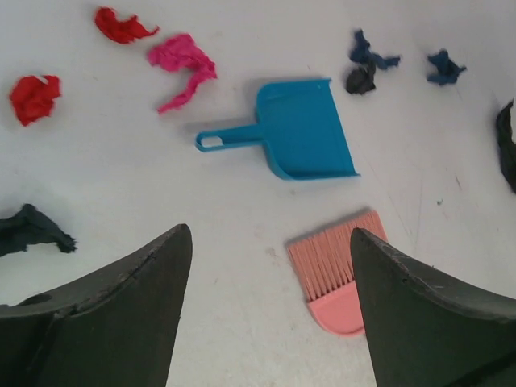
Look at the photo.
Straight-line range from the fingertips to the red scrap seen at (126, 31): 32.1 centimeters.
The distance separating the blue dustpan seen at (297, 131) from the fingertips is 27.3 centimeters.
